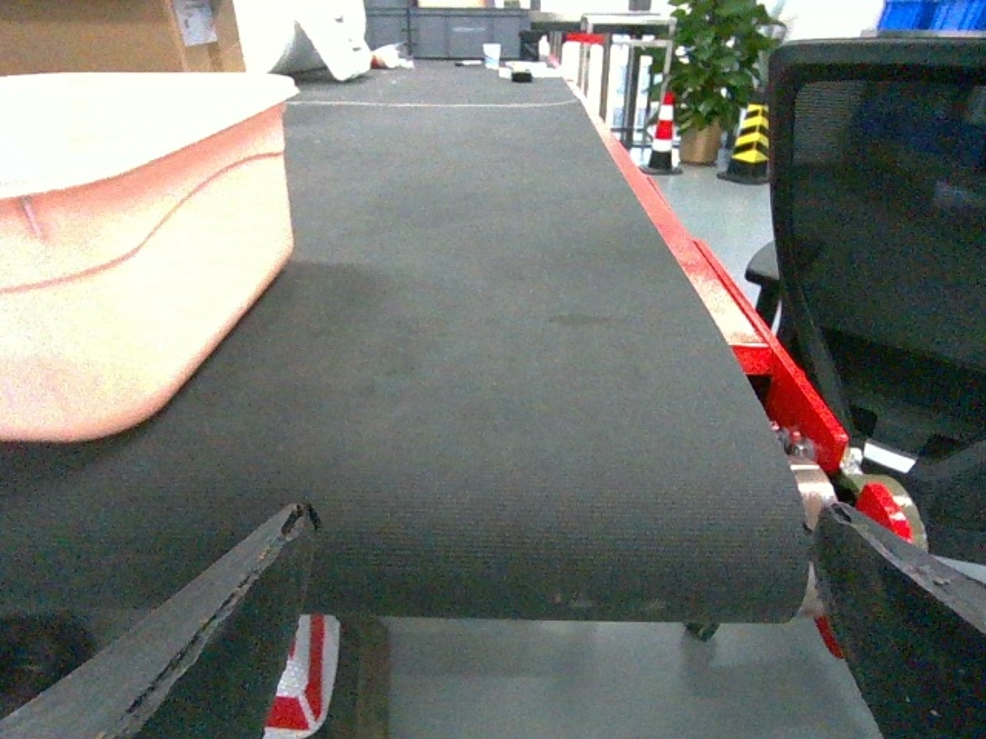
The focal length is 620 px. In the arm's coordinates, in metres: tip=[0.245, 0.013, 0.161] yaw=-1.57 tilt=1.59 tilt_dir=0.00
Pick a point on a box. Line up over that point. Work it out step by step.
Box: pixel (145, 216)
Going straight down, the gripper lands: below the picture
Error right in the picture ≈ -0.178 m
Error up in the picture ≈ 0.206 m
Picture right, in the arm's axes = (cos(yaw), sin(yaw)) = (cos(-1.57), sin(-1.57)) = (0.001, -1.000)
Picture up, in the arm's axes = (-sin(yaw), cos(yaw)) = (1.000, 0.001)
Move = error right × picture right + error up × picture up = -0.178 × (0.001, -1.000) + 0.206 × (1.000, 0.001) = (0.206, 0.178) m
New position = tip + move = (0.245, 0.013) + (0.206, 0.178) = (0.451, 0.191) m
Length of the move = √(0.206² + 0.178²) = 0.272 m
Already lined up (within 0.02 m)? 0.272 ≥ 0.02, so no
